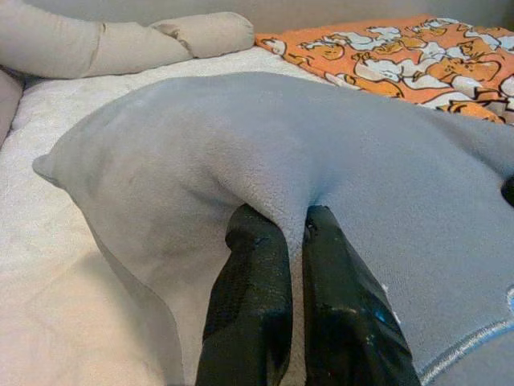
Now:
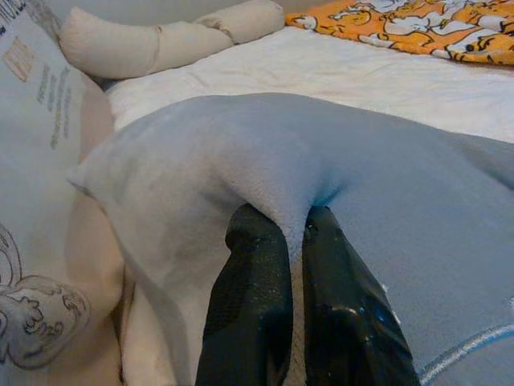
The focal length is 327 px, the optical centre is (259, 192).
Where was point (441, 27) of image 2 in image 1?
[413, 80]
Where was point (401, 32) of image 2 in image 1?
[370, 77]
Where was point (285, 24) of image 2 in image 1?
[254, 44]
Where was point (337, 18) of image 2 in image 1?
[309, 47]
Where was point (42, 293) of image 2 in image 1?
out of view
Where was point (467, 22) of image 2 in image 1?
[440, 79]
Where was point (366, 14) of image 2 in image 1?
[340, 49]
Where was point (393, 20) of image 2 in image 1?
[366, 61]
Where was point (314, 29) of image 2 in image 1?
[282, 55]
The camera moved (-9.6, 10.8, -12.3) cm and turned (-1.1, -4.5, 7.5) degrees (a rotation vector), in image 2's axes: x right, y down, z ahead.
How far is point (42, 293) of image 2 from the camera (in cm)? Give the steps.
Same point in image 1: out of view, so can't triangulate
Estimated depth ≈ 26.7 cm
